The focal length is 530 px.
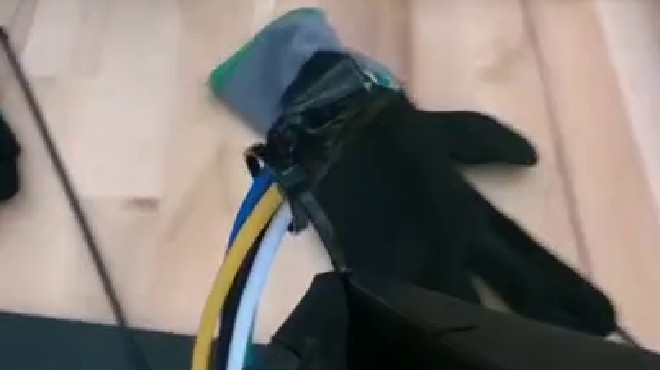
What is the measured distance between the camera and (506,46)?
1.093 feet

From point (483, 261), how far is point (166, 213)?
158 mm

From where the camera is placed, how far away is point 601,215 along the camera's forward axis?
292 mm

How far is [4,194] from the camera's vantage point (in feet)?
0.833

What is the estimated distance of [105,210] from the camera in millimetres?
263

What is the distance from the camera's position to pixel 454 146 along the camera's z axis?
0.922 ft

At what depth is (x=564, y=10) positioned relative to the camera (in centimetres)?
35.0

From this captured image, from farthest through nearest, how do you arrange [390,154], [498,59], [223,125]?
[498,59] > [223,125] > [390,154]

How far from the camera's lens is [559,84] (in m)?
0.325

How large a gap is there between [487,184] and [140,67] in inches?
8.09

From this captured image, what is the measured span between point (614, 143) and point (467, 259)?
128mm

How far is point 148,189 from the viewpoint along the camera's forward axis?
0.270m

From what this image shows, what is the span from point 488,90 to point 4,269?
27.8cm

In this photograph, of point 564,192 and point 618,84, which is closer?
point 564,192

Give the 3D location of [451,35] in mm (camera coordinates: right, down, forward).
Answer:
(73, -91, 333)

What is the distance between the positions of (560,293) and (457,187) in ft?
0.236

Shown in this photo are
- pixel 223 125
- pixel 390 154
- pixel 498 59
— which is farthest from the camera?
pixel 498 59

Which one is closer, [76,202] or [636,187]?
[76,202]

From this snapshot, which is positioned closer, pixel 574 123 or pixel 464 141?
pixel 464 141

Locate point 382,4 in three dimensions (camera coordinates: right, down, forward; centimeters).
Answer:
(3.2, -11.3, 33.8)

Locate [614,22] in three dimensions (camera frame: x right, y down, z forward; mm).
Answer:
(179, -103, 349)

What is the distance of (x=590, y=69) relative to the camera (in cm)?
33.2

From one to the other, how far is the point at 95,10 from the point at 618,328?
0.335 metres
